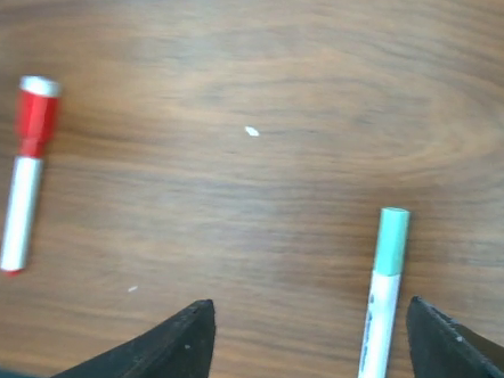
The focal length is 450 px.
1. Given that the white pen at 393,220 won't move, must the red cap at 39,92 go left or right to reach it?
Right.
2. The direction from the red cap at 39,92 to the white pen at 393,220 in the image: down or up?
Down.
